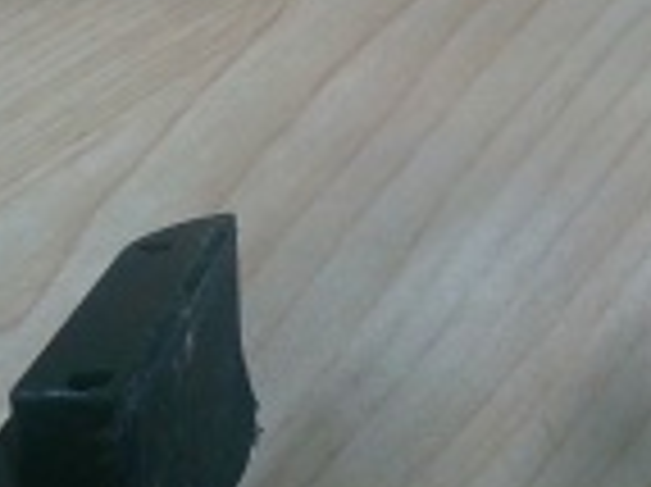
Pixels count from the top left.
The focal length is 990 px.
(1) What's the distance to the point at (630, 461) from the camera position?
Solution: 10.9 cm
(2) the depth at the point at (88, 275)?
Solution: 12.8 cm
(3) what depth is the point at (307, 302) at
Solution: 12.3 cm
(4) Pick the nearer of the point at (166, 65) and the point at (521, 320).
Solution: The point at (521, 320)
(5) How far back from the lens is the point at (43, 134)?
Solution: 14.0 cm
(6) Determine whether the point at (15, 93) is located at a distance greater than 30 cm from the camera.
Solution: No
